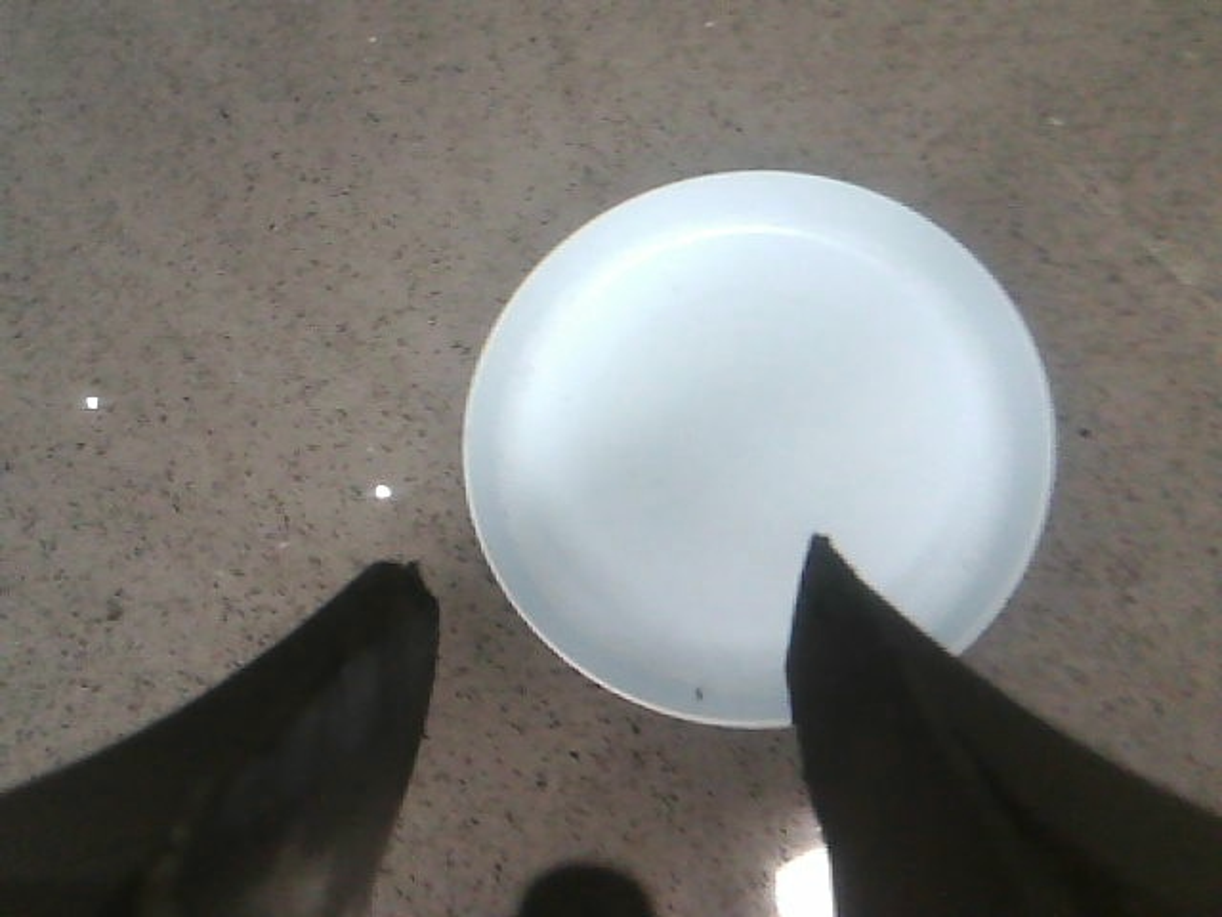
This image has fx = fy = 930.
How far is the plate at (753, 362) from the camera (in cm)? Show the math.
Real span ≈ 18.5 cm
Opposite edges: (487, 555), (1024, 327)
Span in pixels = √((1024 - 487)² + (555 - 327)²) = 583 px
Depth = focal length · real span / span in pixels = 930 · 18.5 / 583 = 29.5 cm
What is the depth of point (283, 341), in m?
0.35
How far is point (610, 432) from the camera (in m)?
0.32
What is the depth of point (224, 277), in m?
0.36
